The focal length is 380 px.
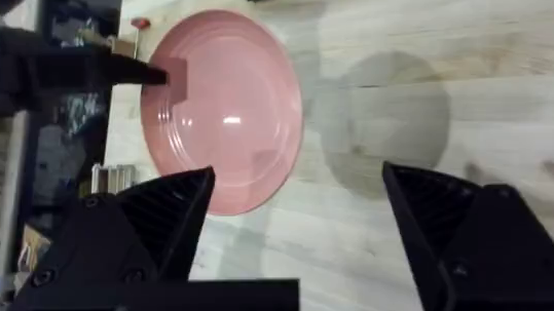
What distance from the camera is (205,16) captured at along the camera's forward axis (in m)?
0.31

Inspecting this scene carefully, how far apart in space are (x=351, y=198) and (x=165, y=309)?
413 millimetres

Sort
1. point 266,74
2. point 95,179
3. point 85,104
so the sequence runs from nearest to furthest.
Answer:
point 266,74 < point 95,179 < point 85,104

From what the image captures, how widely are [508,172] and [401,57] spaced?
183 mm

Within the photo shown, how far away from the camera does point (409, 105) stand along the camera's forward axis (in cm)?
44.8

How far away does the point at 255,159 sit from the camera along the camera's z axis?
1.040 feet

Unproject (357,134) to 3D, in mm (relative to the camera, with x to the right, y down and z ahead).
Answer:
(107, -28, 497)

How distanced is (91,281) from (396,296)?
404 mm

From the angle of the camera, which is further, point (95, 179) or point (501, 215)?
point (95, 179)

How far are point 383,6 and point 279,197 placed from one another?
0.32m

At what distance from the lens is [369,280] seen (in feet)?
1.56

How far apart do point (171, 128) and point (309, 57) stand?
0.28 meters

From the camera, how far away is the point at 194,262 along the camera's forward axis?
73.2 cm

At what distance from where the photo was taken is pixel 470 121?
15.70 inches

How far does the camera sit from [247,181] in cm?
31.6

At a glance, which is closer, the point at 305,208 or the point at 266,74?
the point at 266,74

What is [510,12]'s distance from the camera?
0.38 meters

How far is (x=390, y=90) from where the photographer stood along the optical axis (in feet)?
1.53

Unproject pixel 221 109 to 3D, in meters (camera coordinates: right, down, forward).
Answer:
(-0.050, -0.042, 0.338)

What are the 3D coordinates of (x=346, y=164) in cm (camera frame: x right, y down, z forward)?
(9.5, 1.2, 50.7)

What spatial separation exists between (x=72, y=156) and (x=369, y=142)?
3.63 m

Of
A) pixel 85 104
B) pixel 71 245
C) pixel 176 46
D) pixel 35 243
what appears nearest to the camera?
pixel 71 245
